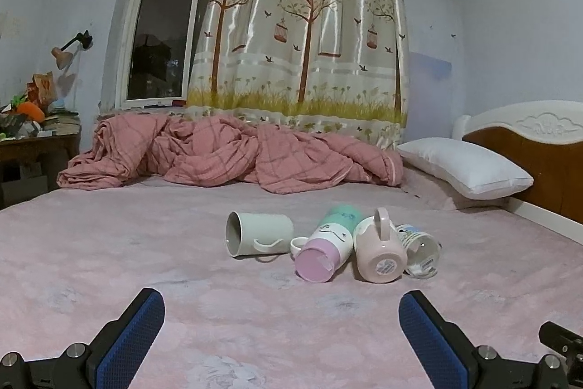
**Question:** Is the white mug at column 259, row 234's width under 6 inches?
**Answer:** yes

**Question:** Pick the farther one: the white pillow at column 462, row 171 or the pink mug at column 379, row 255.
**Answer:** white pillow

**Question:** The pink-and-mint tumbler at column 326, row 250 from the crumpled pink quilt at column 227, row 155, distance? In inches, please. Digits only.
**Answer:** 31.6

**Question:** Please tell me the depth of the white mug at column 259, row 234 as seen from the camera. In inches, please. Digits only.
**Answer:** 19.2

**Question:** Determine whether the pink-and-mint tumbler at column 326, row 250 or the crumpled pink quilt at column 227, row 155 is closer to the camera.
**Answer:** pink-and-mint tumbler

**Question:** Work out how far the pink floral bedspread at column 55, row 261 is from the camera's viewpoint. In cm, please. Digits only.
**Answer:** 37.2

